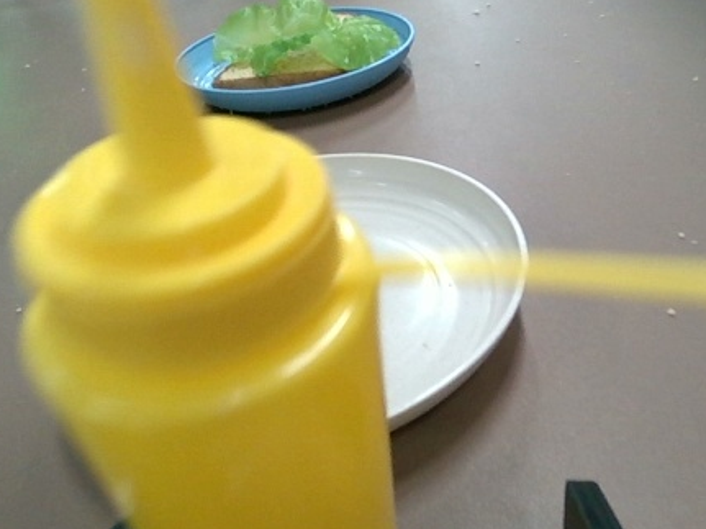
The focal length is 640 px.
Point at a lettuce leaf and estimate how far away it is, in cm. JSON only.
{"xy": [279, 38], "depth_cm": 49.0}
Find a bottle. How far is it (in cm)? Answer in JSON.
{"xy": [202, 333], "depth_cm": 7.3}
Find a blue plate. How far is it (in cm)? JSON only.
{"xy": [199, 71], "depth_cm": 51.4}
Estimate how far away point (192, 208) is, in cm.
7.1
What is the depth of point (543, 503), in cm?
20.1
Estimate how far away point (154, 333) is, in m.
0.07
